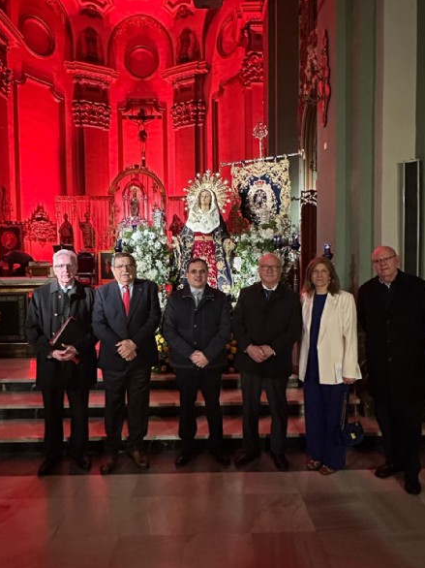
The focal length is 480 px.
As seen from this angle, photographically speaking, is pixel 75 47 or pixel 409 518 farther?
pixel 75 47

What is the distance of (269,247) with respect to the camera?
6.97 metres

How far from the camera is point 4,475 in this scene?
431 centimetres

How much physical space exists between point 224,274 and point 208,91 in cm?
1506

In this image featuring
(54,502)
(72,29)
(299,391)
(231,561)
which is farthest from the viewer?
(72,29)

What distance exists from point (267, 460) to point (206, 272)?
1.84 metres

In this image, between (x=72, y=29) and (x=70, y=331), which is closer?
(x=70, y=331)

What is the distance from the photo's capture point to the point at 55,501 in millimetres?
3772

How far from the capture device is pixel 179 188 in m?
20.8

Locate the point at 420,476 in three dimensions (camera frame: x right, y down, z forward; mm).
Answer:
(1787, 1649, 4140)

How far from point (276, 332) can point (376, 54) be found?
3.54 metres

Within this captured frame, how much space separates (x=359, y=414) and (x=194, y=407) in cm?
208

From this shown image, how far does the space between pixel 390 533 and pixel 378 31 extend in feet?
16.5

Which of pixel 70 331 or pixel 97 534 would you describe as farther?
pixel 70 331

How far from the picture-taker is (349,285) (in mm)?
6135

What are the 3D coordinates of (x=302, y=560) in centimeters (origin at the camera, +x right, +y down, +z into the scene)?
(55, 169, 296)

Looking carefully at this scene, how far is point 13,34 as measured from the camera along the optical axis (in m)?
16.8

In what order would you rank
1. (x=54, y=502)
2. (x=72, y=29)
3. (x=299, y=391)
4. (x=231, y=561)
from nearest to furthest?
(x=231, y=561) < (x=54, y=502) < (x=299, y=391) < (x=72, y=29)

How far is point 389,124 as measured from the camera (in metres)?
5.20

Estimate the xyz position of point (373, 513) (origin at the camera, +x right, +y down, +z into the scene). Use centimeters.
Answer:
(117, 167, 352)

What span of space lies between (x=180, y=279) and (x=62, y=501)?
3.72m

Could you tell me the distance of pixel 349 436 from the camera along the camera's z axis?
13.4ft

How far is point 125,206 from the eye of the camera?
1909cm
